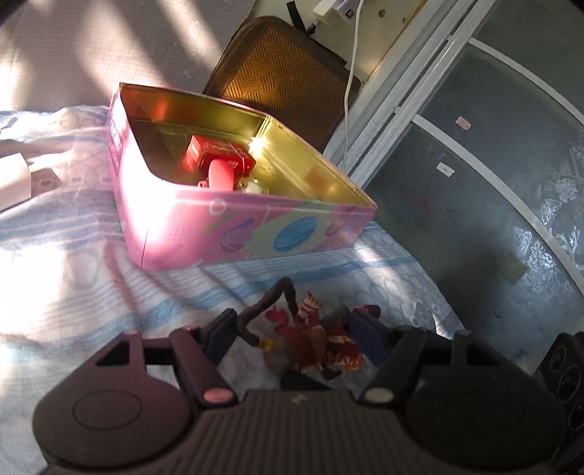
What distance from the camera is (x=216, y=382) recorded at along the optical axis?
2.58 inches

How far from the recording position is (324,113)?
1.909ft

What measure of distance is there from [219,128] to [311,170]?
193mm

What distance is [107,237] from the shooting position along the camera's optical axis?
17.1 centimetres

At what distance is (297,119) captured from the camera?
1.823 feet

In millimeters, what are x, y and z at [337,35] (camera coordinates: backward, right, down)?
(-441, 82, -460)

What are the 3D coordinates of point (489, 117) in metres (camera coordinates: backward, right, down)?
(-0.431, 0.417, -0.294)

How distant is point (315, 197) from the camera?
1.452ft

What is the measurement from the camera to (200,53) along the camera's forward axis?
33.3cm

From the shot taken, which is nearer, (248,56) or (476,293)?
(248,56)

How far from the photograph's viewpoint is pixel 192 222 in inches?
6.79

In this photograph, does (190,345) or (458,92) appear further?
(458,92)

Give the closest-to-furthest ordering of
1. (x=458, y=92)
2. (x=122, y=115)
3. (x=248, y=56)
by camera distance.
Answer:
(x=122, y=115)
(x=248, y=56)
(x=458, y=92)

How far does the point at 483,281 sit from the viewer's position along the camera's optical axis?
488 millimetres

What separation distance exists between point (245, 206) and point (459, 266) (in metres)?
0.518

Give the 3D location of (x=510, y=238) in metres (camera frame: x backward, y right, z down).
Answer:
(-0.440, 0.439, -0.028)

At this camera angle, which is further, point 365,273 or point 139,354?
point 365,273

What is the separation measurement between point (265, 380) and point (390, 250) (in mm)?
361

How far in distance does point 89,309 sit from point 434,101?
705mm

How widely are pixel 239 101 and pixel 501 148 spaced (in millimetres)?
543

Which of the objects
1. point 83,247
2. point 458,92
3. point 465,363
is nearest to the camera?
point 465,363

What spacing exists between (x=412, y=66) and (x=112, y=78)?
674 millimetres

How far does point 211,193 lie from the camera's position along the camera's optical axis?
167mm
